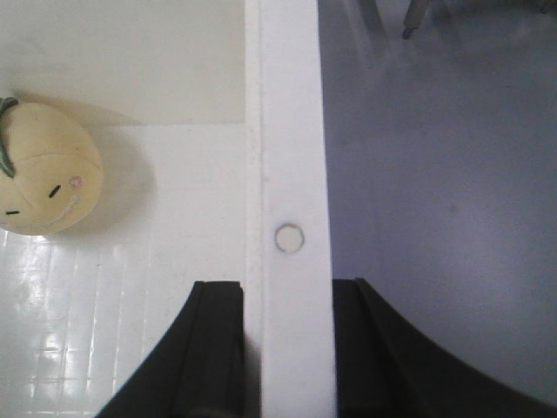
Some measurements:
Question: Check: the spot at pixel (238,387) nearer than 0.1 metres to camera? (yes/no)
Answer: Yes.

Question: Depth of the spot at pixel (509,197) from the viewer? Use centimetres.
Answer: 123.5

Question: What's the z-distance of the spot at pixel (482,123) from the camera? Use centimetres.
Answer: 130.6

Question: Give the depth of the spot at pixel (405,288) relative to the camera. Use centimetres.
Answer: 119.6

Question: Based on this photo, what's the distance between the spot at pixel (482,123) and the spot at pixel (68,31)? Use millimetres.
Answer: 1299

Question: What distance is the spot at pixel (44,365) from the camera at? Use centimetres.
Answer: 29.6

